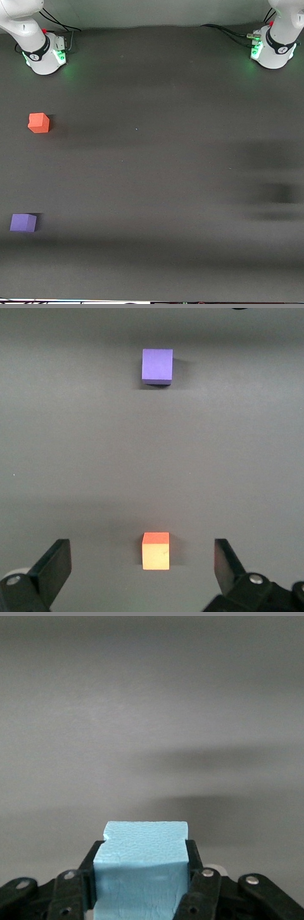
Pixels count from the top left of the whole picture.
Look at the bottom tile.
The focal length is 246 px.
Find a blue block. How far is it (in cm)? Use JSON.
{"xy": [140, 869], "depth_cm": 12.6}
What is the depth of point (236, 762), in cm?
31.8
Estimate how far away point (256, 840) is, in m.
0.339
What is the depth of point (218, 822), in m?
0.334
